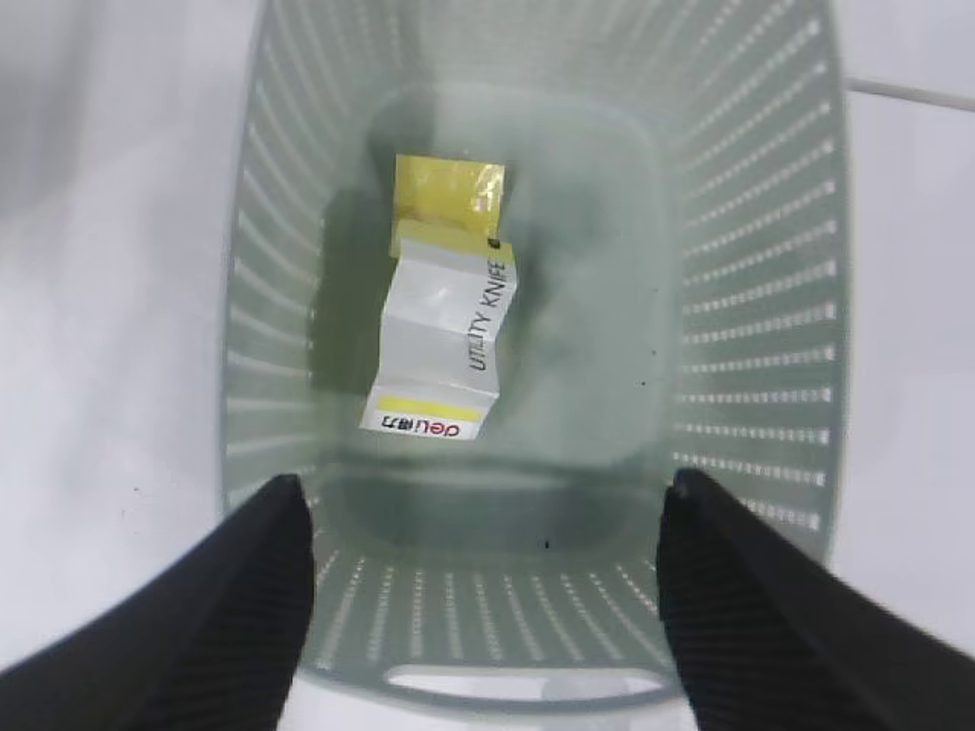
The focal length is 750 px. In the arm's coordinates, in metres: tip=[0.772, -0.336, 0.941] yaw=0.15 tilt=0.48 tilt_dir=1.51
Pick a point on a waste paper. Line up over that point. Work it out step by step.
Waste paper: pixel (441, 335)
Going straight down, the gripper lands at: (437, 433)
Error right in the picture: about 0.001 m
Error up in the picture: about 0.031 m
Picture right, in the arm's axes = (cos(yaw), sin(yaw)) = (cos(0.15), sin(0.15)) = (0.989, 0.149)
Picture up, in the arm's axes = (-sin(yaw), cos(yaw)) = (-0.149, 0.989)
Move = error right * picture right + error up * picture up = 0.001 * (0.989, 0.149) + 0.031 * (-0.149, 0.989) = (-0.004, 0.031) m
Goal = tip + move = (0.772, -0.336) + (-0.004, 0.031) = (0.768, -0.305) m
Distance to move = sqrt((-0.004)^2 + 0.031^2) = 0.031 m
Lined up before the move (within 0.02 m)? 0.031 >= 0.02, so no
